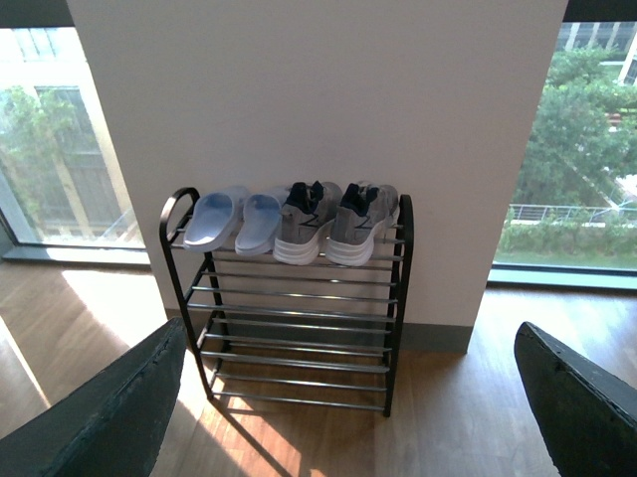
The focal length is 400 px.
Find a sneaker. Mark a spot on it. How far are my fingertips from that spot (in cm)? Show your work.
Where the fingertips would meet: at (350, 332), depth: about 10.0 cm
Sneaker: at (309, 211), depth: about 69.8 cm
Forward = object depth - fingertip depth = 69.8 - 10.0 = 59.8 cm
Right of the fingertips: about -2.5 cm
Down from the fingertips: about -7.9 cm
Total distance = sqrt(forward^2 + right^2 + down^2) = sqrt(59.8^2 + (-2.5)^2 + (-7.9)^2) = 60.4 cm
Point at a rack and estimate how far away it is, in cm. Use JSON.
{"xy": [319, 353], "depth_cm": 109.9}
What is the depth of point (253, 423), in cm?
93.3
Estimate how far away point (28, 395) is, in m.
1.057
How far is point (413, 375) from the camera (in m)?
1.039
